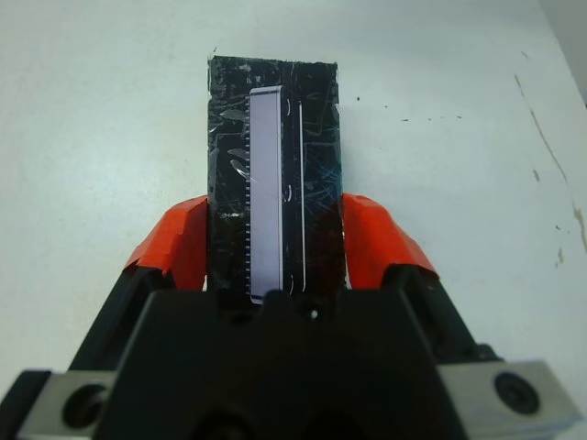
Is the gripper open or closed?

Partly open, around a dark object.

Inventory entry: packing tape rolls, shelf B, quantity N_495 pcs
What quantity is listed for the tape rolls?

The listed quantity is N_495 pcs.

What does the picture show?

A gripper with orange-red fingertips is around a dark rectangular object with a pale strip down its middle, over a whitish, marked surface.

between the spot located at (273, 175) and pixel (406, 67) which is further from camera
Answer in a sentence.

Pixel (406, 67) lies farther out.

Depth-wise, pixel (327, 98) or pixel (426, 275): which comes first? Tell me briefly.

Closer: pixel (426, 275)

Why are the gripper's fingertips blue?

The fingertips aren't blue; they are orange-red.

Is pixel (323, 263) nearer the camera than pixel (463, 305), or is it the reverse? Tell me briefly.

Closer: pixel (323, 263)

